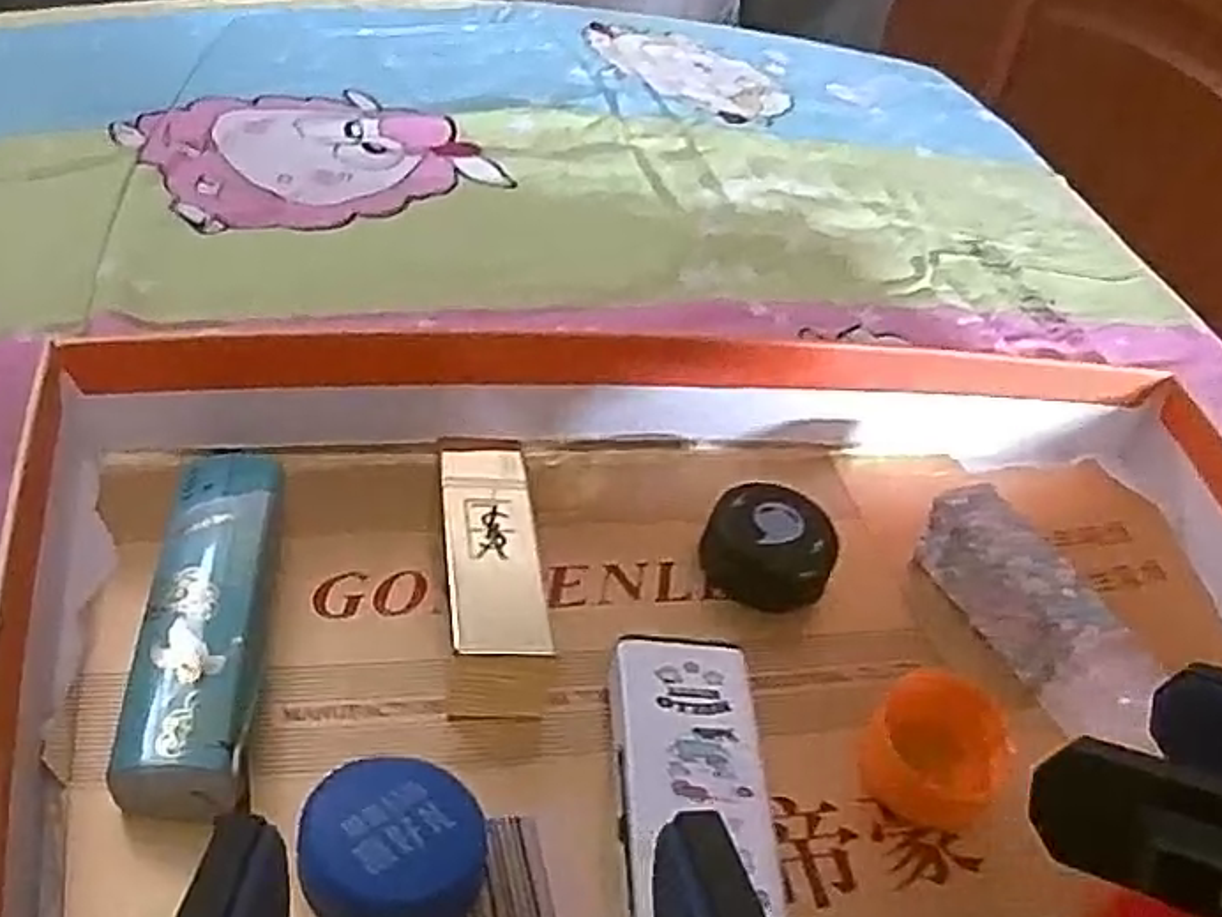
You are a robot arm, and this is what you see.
Once the picture is rotated 180 degrees, which would have the larger top-origin y pixel value, the orange cap at pixel x=936, y=742 or the black cap at pixel x=769, y=545? The black cap.
Seen from behind a backlit sign showing this photo, does the blue cap at pixel x=394, y=848 appear to the left or right of the white patterned lighter at pixel x=694, y=769? Right.
